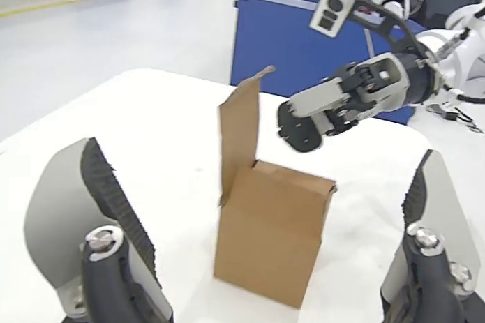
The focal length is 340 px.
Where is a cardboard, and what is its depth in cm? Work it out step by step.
Location: (273, 213)
Edges: (221, 185), (335, 189)
Size in the image = √((335 - 221)² + (189 - 185)²) = 114 px
Real size ≈ 8.9 cm
Depth = focal length × real size / size in the image = 340 × 8.9 / 114 = 26.5 cm
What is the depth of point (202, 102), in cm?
58.2
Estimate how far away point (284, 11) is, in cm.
97.3
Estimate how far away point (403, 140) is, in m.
0.61
